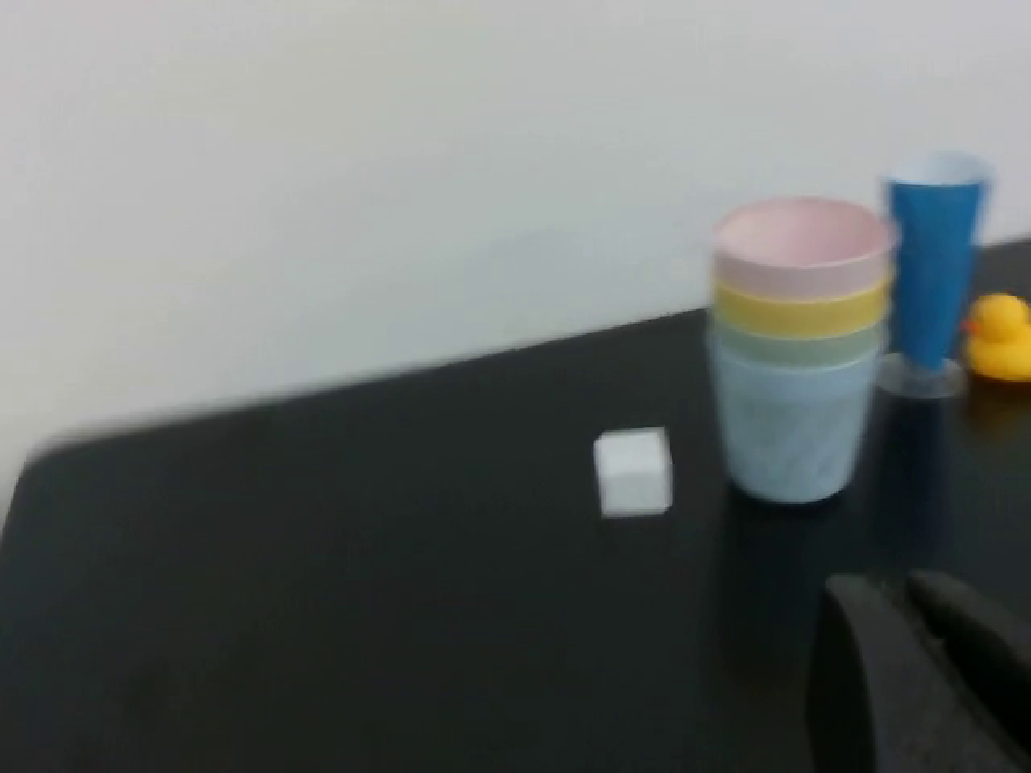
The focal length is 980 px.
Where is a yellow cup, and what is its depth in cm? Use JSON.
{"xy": [843, 314], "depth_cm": 42.5}
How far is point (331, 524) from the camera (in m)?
0.518
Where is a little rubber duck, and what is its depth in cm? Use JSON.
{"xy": [996, 326], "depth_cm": 57.5}
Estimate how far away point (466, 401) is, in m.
0.615
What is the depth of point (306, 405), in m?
0.632
